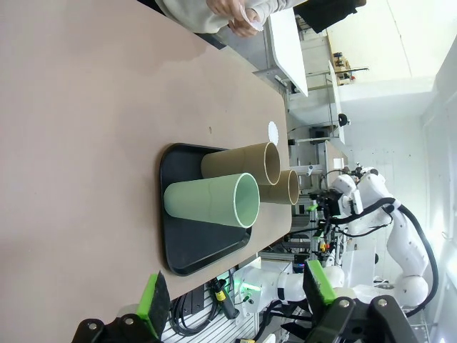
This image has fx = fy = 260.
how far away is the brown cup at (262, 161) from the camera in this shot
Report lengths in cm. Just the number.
47.6
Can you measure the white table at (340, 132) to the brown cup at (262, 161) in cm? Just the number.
331.6
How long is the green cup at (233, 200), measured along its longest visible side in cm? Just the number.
16.9
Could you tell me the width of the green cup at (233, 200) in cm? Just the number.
7.0
